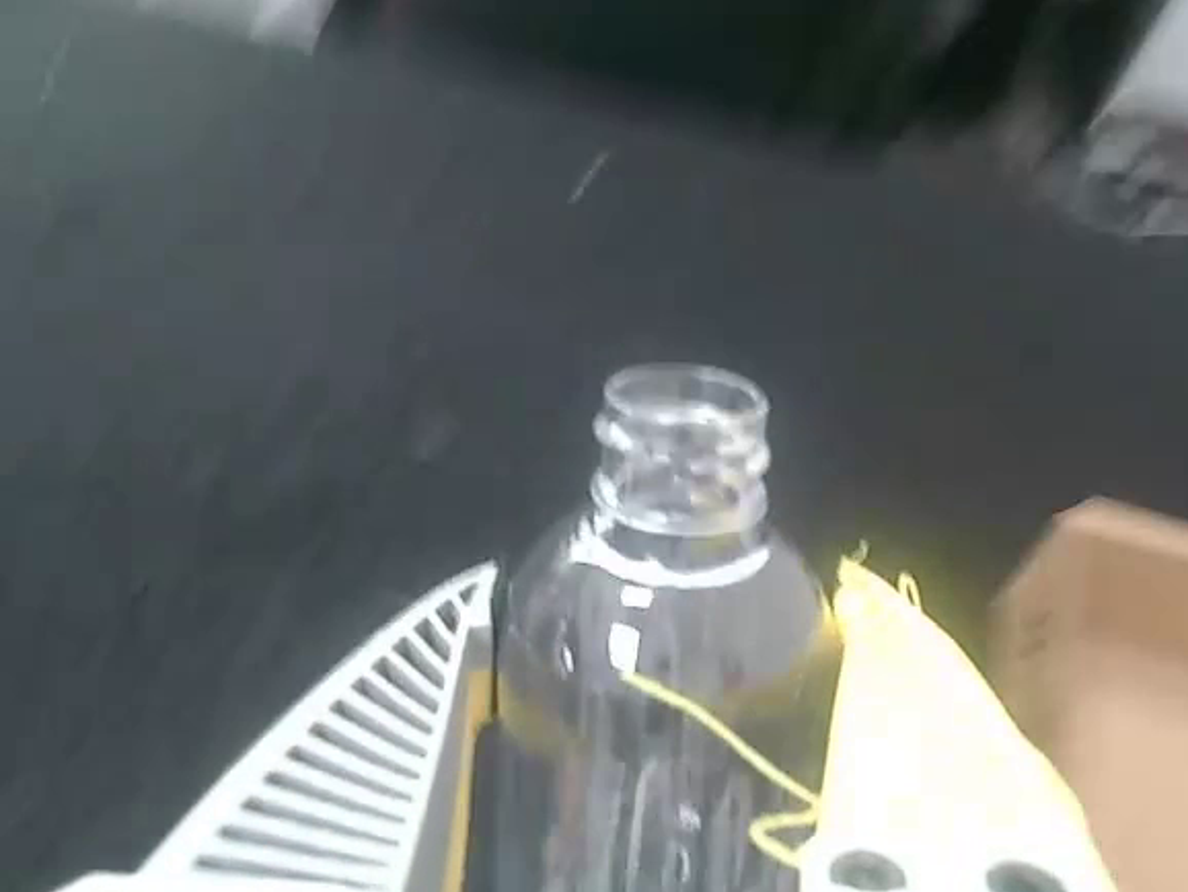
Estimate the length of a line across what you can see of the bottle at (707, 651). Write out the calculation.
Actual size ≈ 4.2 cm
Edge pixels: (495, 649), (836, 653)
Size in pixels = √((836 − 495)² + (653 − 649)²) = 341 px
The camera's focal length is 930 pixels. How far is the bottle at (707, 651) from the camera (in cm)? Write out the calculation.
Distance from the camera = focal length × actual size / size in pixels = 930 × 4.2 / 341 = 11.5 cm
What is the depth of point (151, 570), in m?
0.292
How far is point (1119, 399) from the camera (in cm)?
36.4
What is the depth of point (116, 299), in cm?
35.7
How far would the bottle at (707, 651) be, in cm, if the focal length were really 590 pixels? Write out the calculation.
Distance from the camera = focal length × actual size / size in pixels = 590 × 4.2 / 341 = 7.3 cm
